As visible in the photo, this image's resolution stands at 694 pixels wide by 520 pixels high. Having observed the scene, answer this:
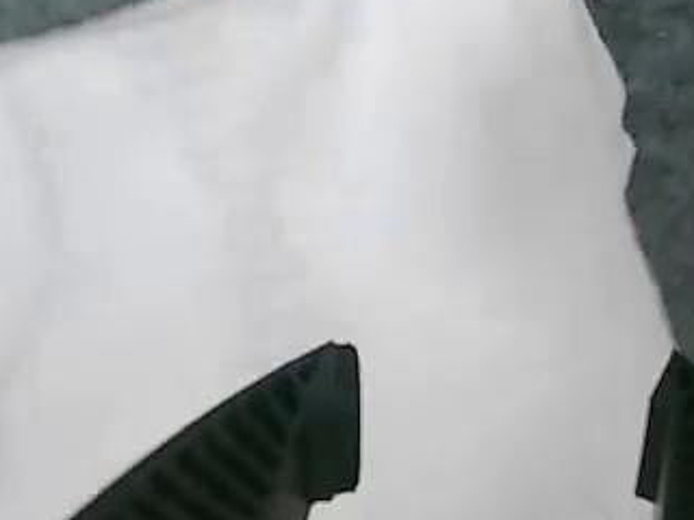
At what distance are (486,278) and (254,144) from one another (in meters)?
0.057

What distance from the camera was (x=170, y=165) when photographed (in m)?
0.198

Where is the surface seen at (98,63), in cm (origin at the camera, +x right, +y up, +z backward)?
(-4.8, 3.8, -19.4)

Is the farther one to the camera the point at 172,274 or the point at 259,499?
the point at 172,274

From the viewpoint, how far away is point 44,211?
0.198 meters

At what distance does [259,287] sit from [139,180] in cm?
3.2

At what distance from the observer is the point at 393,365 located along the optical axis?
0.685 ft

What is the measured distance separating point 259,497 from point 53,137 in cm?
11.3

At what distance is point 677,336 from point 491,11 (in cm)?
8.3

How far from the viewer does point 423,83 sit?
20.0cm

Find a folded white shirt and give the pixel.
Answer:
(217, 284)

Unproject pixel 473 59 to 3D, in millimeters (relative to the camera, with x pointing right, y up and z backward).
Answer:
(26, 42, -200)

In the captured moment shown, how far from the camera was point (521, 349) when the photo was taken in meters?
0.211

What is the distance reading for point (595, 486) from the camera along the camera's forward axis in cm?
21.7

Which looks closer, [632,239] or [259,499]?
[259,499]

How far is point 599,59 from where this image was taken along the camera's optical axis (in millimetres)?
202

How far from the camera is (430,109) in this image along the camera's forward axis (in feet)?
0.660
